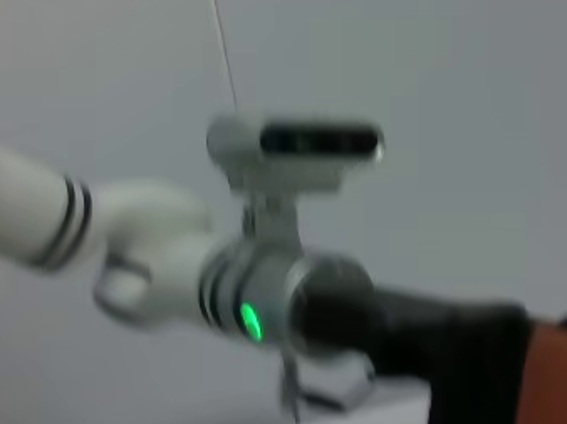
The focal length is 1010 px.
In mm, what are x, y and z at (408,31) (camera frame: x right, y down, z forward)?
(112, -162, 898)

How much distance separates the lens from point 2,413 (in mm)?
907

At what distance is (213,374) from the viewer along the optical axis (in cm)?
92.4

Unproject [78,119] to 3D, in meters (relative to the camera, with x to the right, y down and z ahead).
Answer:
(-0.176, -0.079, 0.874)

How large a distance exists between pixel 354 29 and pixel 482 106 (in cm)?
13.7

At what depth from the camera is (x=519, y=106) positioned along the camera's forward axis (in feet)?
3.015

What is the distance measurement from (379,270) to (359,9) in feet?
0.776

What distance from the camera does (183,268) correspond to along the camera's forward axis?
579 mm

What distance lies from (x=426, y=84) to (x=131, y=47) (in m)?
0.263

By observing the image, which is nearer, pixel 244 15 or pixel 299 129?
pixel 299 129

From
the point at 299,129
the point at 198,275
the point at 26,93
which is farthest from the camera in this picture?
the point at 26,93

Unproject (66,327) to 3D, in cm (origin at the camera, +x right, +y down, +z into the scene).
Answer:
(-18.9, 10.0, 90.3)

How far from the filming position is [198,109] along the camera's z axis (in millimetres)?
884

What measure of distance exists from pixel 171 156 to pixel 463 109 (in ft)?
0.873

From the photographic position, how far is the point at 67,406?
0.913 metres

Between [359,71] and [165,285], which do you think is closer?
[165,285]

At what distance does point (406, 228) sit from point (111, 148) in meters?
0.272

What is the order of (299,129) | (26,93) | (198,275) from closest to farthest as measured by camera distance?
(299,129)
(198,275)
(26,93)

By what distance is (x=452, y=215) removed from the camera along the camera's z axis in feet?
3.030

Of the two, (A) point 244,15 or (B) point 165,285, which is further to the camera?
(A) point 244,15

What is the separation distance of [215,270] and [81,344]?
0.381 meters

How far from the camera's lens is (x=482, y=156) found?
0.920m

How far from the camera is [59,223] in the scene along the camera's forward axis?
0.549 m
